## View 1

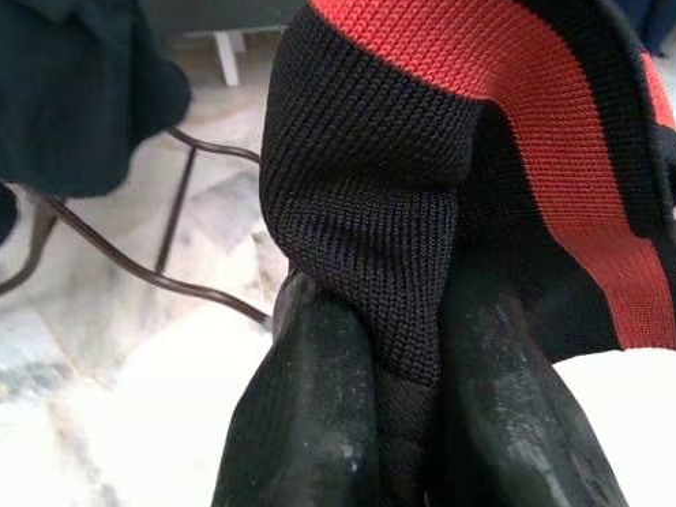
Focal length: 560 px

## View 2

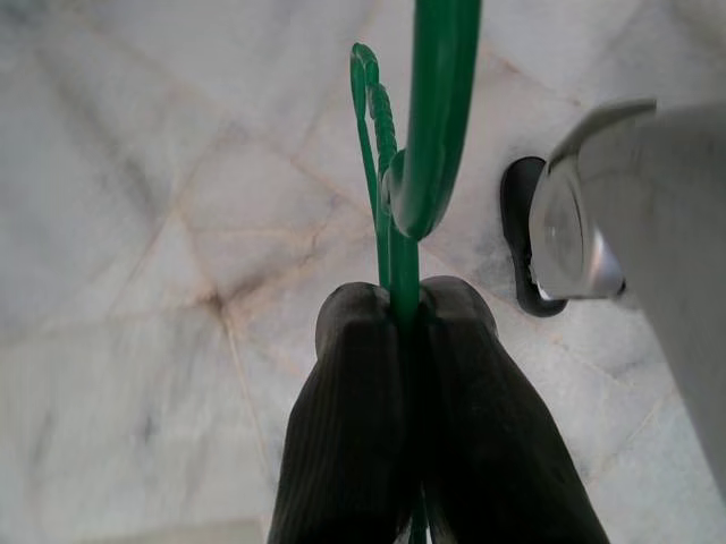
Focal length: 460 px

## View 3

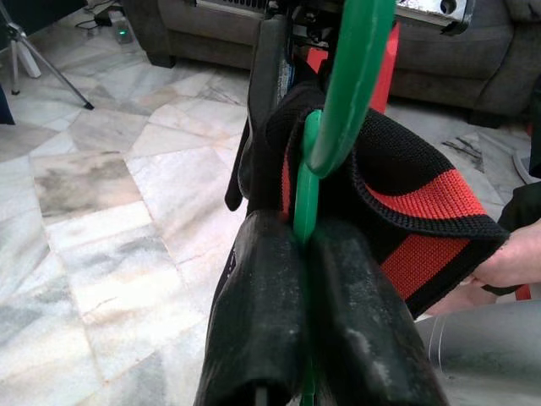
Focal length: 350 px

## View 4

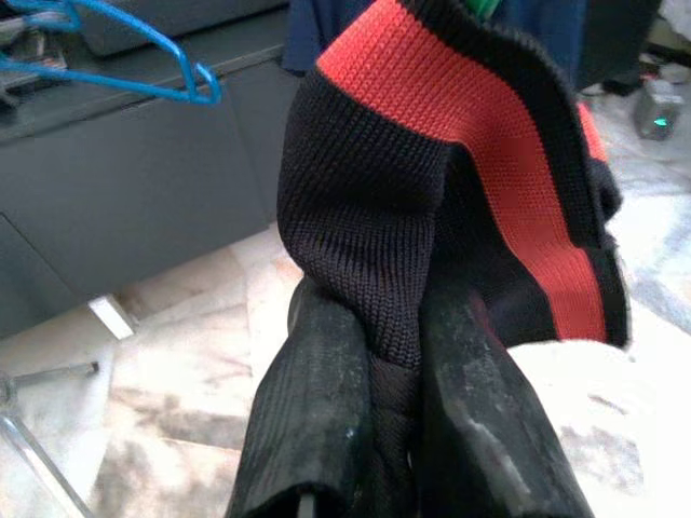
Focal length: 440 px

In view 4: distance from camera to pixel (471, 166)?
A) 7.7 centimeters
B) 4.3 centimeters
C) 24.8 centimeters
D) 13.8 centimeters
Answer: A
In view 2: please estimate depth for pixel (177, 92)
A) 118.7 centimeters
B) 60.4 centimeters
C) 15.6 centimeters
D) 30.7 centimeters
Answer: B
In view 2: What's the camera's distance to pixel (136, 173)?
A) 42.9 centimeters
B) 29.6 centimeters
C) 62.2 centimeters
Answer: C
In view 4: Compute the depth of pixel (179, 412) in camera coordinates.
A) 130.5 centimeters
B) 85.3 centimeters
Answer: B
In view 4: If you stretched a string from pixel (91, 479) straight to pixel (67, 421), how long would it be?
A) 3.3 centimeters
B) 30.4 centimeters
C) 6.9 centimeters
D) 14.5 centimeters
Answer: D
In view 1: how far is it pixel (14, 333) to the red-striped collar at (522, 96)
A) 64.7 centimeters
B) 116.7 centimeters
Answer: B
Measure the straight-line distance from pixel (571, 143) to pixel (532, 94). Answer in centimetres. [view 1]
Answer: 0.9 centimeters.
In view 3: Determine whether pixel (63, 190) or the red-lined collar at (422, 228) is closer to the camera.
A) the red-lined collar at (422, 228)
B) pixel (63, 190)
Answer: A
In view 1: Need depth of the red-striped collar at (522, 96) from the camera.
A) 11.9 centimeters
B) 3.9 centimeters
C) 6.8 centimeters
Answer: C
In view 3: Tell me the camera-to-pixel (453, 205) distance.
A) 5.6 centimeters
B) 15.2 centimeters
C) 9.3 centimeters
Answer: C
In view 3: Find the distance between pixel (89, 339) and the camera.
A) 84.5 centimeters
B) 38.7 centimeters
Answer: A
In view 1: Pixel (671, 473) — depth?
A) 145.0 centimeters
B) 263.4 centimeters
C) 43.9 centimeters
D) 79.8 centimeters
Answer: D
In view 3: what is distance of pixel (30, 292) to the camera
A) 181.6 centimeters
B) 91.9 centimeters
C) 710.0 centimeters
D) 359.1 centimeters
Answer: B
